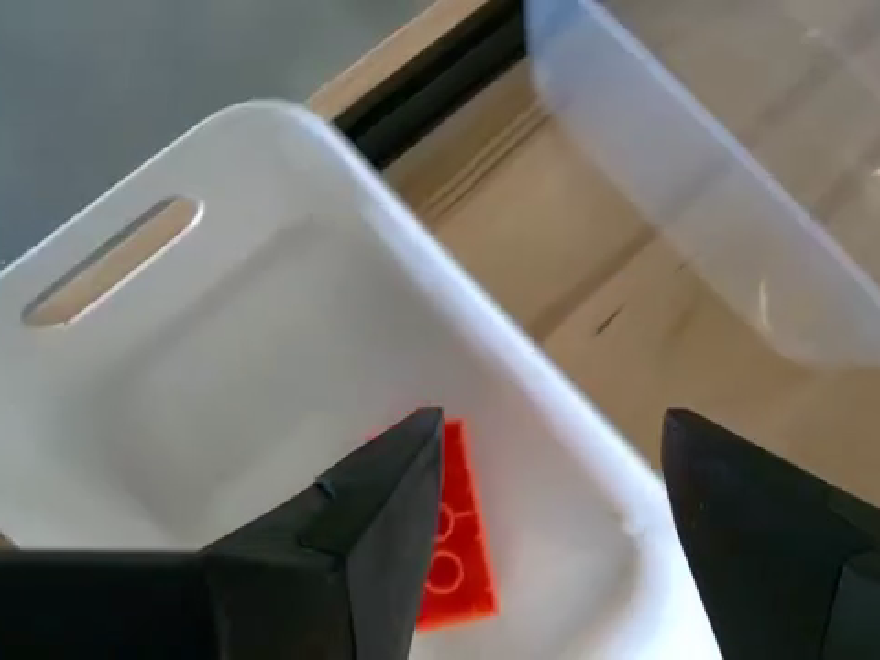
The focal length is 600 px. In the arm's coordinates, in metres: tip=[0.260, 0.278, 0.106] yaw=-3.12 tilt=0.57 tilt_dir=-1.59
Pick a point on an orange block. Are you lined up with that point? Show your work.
Orange block: pixel (461, 589)
Going straight down, the gripper lands at: (528, 453)
Error right in the image ≈ -0.023 m
Error up in the image ≈ -0.044 m
Image right, in the arm's axes = (cos(yaw), sin(yaw)) = (cos(-3.12), sin(-3.12)) = (-1.000, -0.022)
Image up, in the arm's axes = (-sin(yaw), cos(yaw)) = (0.022, -1.000)
Move = error right * image right + error up * image up = -0.023 * (-1.000, -0.022) + (-0.044) * (0.022, -1.000) = (0.022, 0.045) m
Target = tip + move = (0.260, 0.278) + (0.022, 0.045) = (0.282, 0.323) m
Distance to move = sqrt(0.022^2 + 0.045^2) = 0.050 m
Lined up (within 0.02 m)? 0.050 >= 0.02, so no
